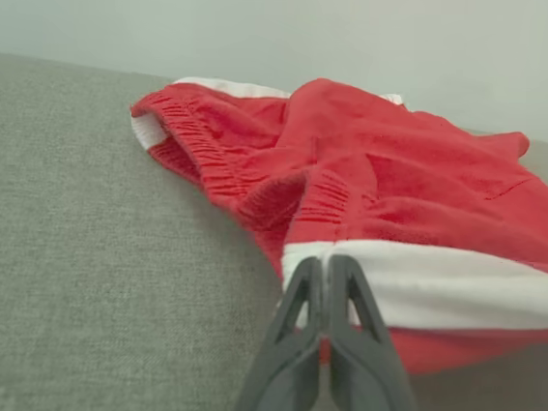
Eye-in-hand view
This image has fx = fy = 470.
- the spot at [239, 310] vs the spot at [200, 127] farther: the spot at [200, 127]
- farther from viewpoint the spot at [127, 269] vs the spot at [518, 102]: the spot at [518, 102]
- the spot at [36, 200] depth value: 20.5 centimetres
- depth to the spot at [32, 117]: 26.4 centimetres
